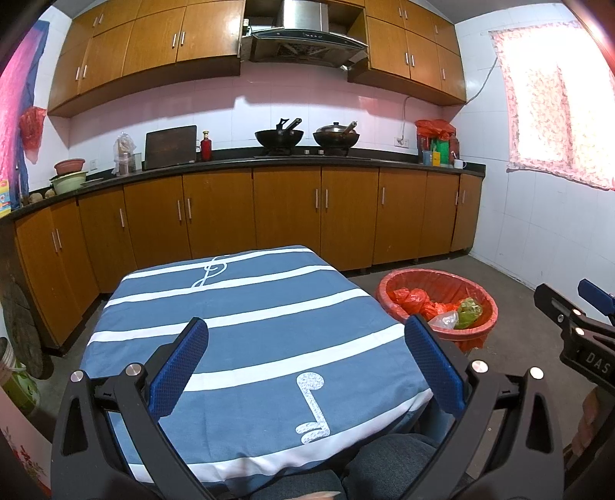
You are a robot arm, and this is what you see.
Prompt: At what distance from the camera does the counter at (346, 162) appear (inches)? Just the number.
Response: 50.0

Prompt: The tabletop at (246, 308) — depth (inches)? Just the number.
Response: 16.3

Prompt: What is the depth value of point (439, 325) (inches)? Just the number.
Response: 14.7

Prompt: From this vantage point, how far off is the red bag at (434, 129) (inches)? Just the number.
Response: 66.8

Prompt: Distance of point (128, 120) from the lens (inches)? Just the number.
Response: 49.2

Prompt: Based on this photo, what's the distance between the red bag at (434, 129) and the counter at (346, 162) (inches)? Just the number.
Response: 45.9

